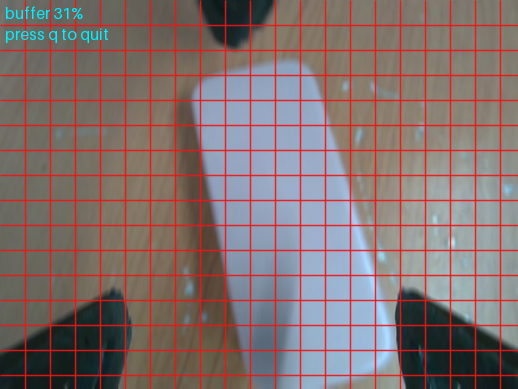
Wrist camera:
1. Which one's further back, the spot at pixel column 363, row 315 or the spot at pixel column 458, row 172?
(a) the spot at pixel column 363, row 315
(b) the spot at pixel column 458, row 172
(b) the spot at pixel column 458, row 172
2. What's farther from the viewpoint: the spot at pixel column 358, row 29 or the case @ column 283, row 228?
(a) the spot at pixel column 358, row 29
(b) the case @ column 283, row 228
(a) the spot at pixel column 358, row 29
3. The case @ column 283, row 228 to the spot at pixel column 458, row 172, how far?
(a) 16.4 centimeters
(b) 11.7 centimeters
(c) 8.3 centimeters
(b) 11.7 centimeters
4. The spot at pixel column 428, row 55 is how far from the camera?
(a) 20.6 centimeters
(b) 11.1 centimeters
(a) 20.6 centimeters
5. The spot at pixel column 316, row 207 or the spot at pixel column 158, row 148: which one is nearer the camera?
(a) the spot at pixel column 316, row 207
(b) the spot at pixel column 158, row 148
(a) the spot at pixel column 316, row 207
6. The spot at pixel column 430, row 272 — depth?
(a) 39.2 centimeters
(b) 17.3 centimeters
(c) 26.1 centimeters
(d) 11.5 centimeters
(b) 17.3 centimeters
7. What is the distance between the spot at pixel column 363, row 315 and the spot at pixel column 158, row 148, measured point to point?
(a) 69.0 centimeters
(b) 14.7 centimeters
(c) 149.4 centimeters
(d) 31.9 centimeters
(b) 14.7 centimeters
